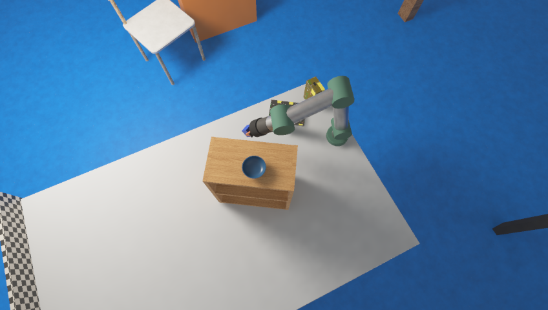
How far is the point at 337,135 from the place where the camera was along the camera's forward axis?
1.569m

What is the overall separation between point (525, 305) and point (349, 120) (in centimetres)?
184.4

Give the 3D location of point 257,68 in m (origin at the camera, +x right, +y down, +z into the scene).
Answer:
(-0.155, -0.812, 2.822)

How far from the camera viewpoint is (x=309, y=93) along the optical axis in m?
1.691

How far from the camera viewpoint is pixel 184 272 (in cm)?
145.0

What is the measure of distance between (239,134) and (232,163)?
20.49 inches

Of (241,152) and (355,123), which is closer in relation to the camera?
(241,152)

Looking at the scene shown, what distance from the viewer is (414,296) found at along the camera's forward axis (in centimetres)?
214.5

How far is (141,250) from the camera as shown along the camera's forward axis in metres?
1.484

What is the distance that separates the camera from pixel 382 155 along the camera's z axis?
8.276 ft

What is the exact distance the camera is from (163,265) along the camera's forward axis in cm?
146.1

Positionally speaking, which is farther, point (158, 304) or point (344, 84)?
point (158, 304)

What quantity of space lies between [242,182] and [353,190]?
2.268ft

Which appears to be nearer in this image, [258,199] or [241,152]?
[241,152]

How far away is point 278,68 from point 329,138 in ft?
4.551

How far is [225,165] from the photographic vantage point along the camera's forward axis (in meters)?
1.212

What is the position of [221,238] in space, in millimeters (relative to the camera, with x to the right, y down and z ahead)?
(-265, 421, 1507)
